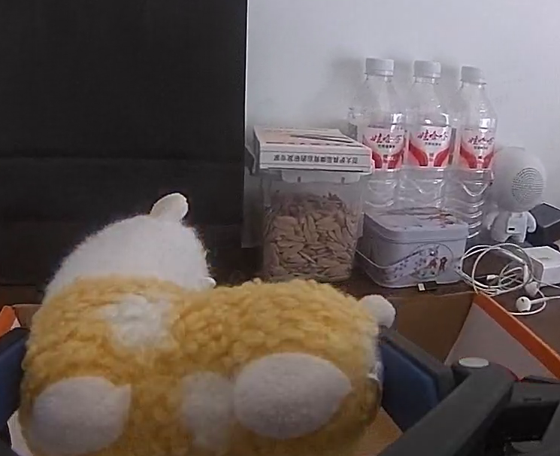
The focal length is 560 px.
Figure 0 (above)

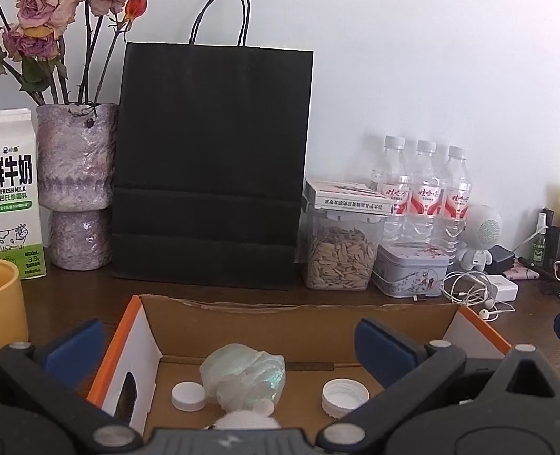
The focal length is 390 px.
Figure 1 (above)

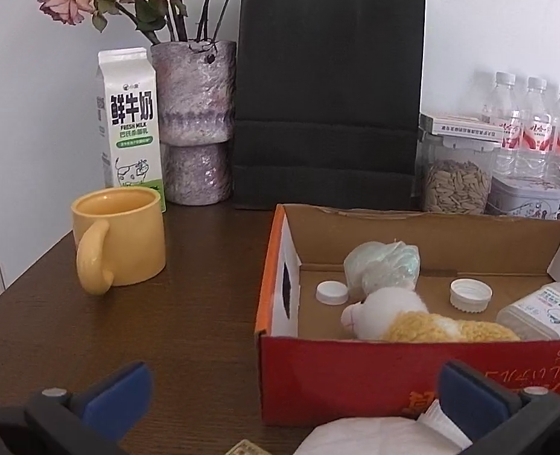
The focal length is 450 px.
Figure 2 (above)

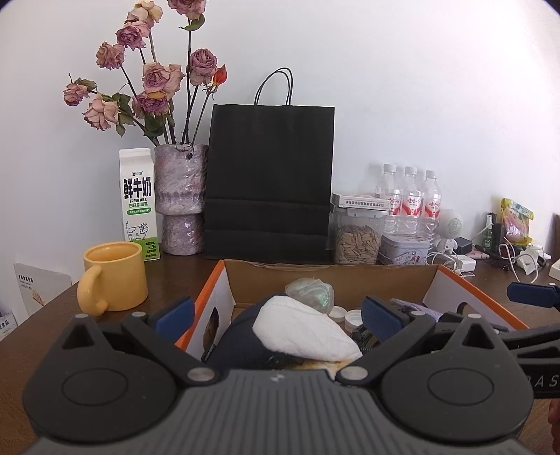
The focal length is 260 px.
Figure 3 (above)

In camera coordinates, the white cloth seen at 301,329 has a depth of 19.5 cm.
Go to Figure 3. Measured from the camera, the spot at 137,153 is 46.6 cm away.
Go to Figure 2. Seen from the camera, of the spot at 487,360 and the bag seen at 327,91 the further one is the bag seen at 327,91.
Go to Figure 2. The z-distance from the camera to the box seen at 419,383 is 24.1 cm.
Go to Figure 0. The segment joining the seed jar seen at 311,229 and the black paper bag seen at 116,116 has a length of 21.9 cm.
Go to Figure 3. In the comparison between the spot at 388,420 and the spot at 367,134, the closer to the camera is the spot at 388,420.
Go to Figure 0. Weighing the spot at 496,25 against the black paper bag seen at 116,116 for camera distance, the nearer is the black paper bag seen at 116,116.
